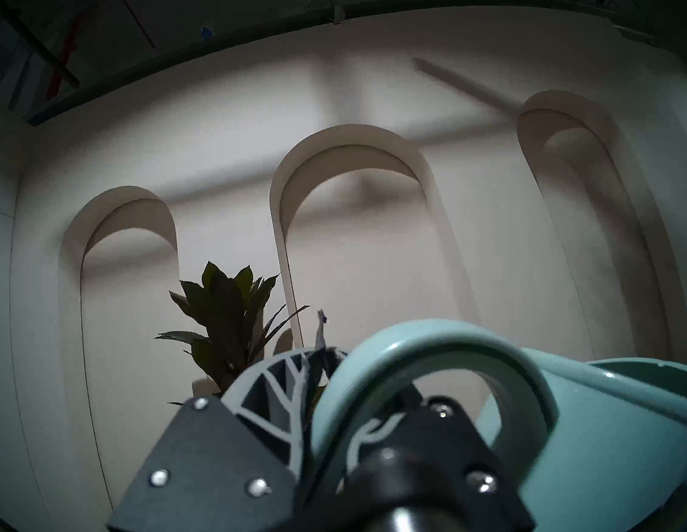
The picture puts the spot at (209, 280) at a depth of 97 cm.
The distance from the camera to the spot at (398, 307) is 147 cm.
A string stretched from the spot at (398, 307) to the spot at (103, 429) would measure 177 cm.
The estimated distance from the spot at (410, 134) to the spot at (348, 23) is 92 cm.
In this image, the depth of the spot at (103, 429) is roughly 137 cm.
